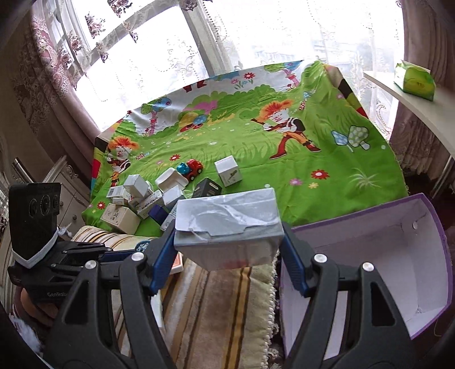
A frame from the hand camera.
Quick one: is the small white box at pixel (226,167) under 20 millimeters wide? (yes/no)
No
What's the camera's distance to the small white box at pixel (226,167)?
344 millimeters
